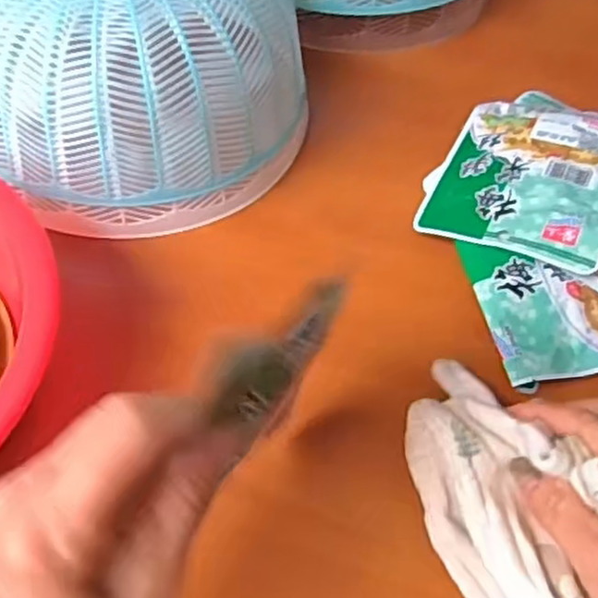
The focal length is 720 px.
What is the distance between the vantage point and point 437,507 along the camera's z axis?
33.9 cm

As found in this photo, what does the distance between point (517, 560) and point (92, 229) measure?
301 millimetres

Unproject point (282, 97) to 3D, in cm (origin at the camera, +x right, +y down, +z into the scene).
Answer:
(-1.1, -12.9, 46.1)

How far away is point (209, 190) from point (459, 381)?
0.194 metres

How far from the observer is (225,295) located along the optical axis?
435 mm

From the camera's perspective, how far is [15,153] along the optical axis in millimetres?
421

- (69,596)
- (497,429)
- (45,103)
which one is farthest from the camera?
(45,103)

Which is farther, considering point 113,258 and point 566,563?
point 113,258

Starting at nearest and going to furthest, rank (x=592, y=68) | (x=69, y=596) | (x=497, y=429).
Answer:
(x=69, y=596), (x=497, y=429), (x=592, y=68)

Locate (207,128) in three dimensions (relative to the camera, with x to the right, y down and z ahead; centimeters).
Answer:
(-5.3, -9.9, 42.0)

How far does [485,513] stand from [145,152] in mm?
262

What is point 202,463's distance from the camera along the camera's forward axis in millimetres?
238

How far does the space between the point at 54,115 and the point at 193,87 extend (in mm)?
79

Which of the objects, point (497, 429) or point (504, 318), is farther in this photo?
point (504, 318)

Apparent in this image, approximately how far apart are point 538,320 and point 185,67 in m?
0.243

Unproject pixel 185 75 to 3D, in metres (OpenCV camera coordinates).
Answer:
(-0.063, -0.125, 0.401)

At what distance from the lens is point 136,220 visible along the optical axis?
1.457 ft

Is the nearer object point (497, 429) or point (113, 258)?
point (497, 429)

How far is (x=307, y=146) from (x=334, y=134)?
0.073 ft

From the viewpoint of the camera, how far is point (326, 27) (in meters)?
0.563

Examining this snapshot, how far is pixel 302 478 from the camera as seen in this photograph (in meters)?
0.359

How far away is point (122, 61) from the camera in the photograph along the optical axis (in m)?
0.388

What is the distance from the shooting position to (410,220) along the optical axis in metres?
0.461
